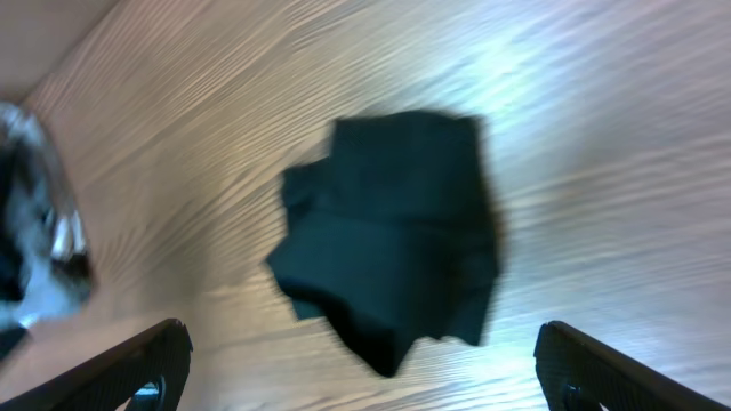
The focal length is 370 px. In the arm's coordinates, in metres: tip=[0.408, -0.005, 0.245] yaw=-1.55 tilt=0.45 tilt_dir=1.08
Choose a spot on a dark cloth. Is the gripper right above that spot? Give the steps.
Dark cloth: pixel (382, 262)
Spot straight below the gripper: (472, 191)
Gap right in the picture ~ -0.055 m
Gap up in the picture ~ -0.048 m
Picture right, in the arm's axes = (cos(yaw), sin(yaw)) = (cos(-1.55), sin(-1.55)) = (0.021, -1.000)
Picture up, in the arm's axes = (-sin(yaw), cos(yaw)) = (1.000, 0.021)
Move = gap right * picture right + gap up * picture up = -0.055 * (0.021, -1.000) + (-0.048) * (1.000, 0.021) = (-0.049, 0.054) m
New position = tip + move = (0.408, -0.005) + (-0.049, 0.054) = (0.359, 0.049) m
Distance to move = sqrt((-0.049)**2 + 0.054**2) = 0.073 m
Lined up (within 0.02 m)? 0.073 >= 0.02, so no
